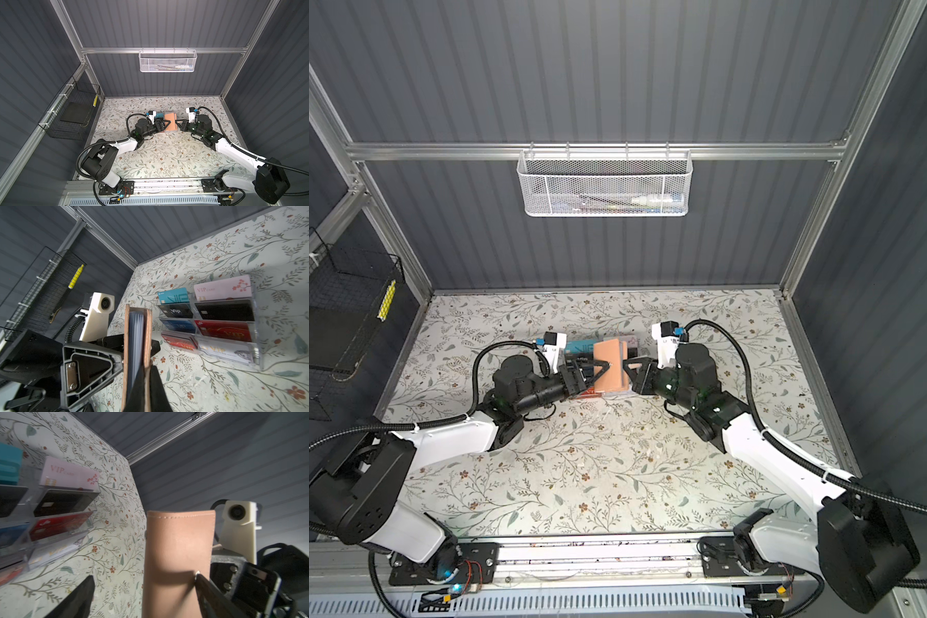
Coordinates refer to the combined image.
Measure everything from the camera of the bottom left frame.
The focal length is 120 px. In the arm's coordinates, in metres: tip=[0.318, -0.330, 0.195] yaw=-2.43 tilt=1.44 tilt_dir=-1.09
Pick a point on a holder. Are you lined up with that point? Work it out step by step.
Holder: at (179, 551)
Going straight down, the gripper lands at: (24, 611)
Error right in the picture ≈ -0.017 m (as if seen from straight overhead; perspective puts the point's pixel right of the landing spot)
Error up in the picture ≈ 0.006 m
Picture right, in the arm's axes = (cos(yaw), sin(yaw)) = (cos(-2.43), sin(-2.43)) = (-0.757, -0.653)
Picture up, in the arm's axes = (-sin(yaw), cos(yaw)) = (0.653, -0.757)
Move = error right × picture right + error up × picture up = -0.017 × (-0.757, -0.653) + 0.006 × (0.653, -0.757) = (0.017, 0.007) m
Target = tip + move = (0.318, -0.330) + (0.017, 0.007) = (0.335, -0.323) m
Length of the move = √(0.017² + 0.007²) = 0.018 m
Lined up (within 0.02 m)? 0.018 < 0.02, so yes
